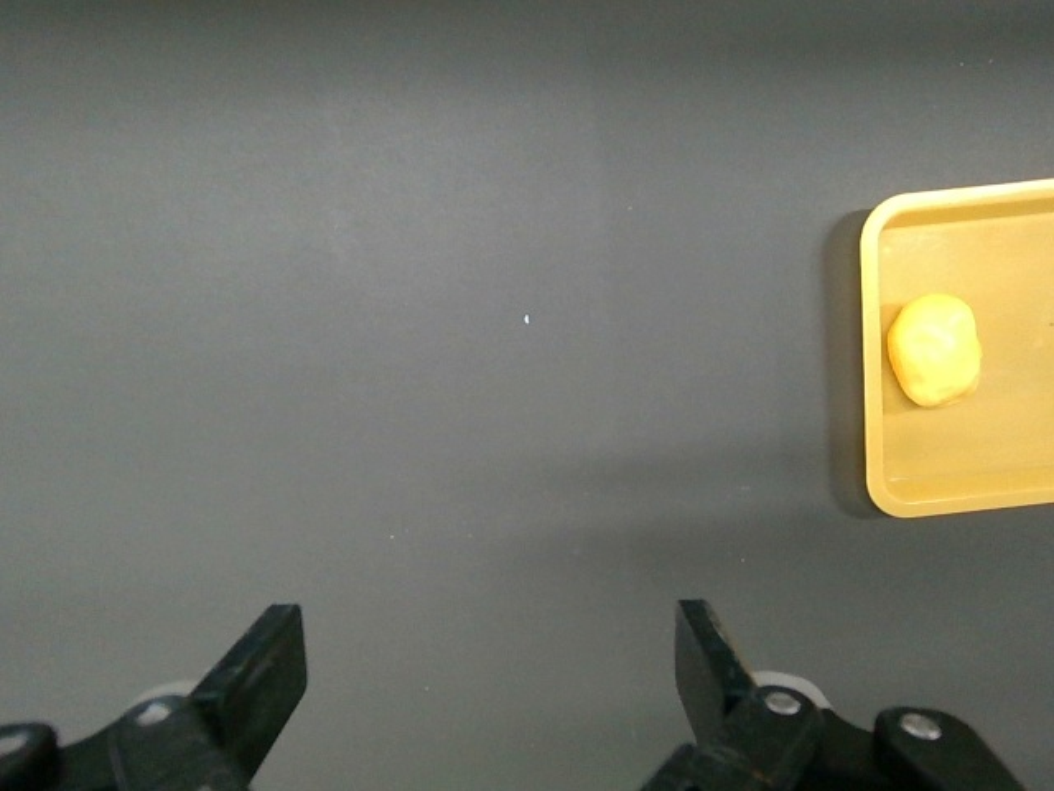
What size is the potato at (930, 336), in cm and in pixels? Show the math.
Physical span ≈ 8.7 cm
Edge pixels: (922, 295), (945, 403)
Span in pixels = √((945 − 922)² + (403 − 295)²) = 110 px
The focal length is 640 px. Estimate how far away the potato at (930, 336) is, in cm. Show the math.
Distance from the camera = focal length × physical span / span in pixels = 640 × 8.7 / 110 = 50.6 cm
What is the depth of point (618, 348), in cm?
53.5
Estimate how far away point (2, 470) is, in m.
0.54
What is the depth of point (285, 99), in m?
0.50
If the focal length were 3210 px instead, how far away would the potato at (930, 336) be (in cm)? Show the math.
Distance from the camera = focal length × physical span / span in pixels = 3210 × 8.7 / 110 = 253.9 cm
